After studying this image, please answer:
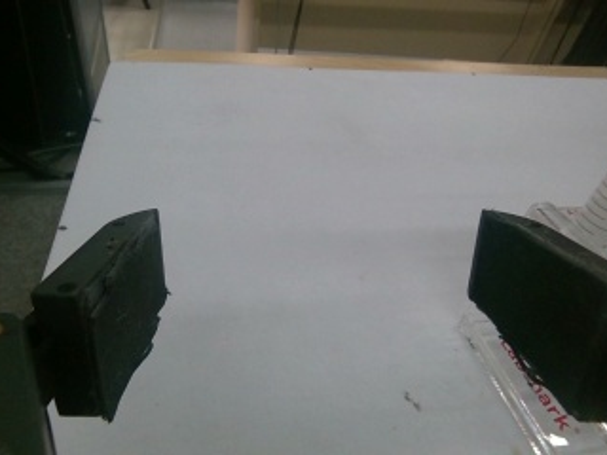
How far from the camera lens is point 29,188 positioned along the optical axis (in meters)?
1.245

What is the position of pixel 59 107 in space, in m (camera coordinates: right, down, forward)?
(-0.763, -0.378, 1.226)

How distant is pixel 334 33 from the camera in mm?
1548

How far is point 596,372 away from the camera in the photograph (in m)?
0.073

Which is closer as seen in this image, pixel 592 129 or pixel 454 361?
pixel 454 361

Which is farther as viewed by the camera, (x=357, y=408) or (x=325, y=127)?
(x=325, y=127)

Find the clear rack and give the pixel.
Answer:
[528,378]

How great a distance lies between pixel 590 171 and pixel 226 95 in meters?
0.306

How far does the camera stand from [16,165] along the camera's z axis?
1193 mm

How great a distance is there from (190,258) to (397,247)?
11.4cm

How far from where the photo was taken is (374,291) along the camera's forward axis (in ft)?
0.684

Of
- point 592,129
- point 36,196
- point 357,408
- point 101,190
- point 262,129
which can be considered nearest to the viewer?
point 357,408

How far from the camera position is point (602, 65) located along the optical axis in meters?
1.429

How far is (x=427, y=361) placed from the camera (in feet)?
0.599

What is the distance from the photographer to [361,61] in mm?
532

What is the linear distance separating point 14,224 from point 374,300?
4.152 ft

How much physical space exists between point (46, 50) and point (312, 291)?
1290 mm

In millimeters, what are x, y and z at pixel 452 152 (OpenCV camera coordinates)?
(118, -60, 336)
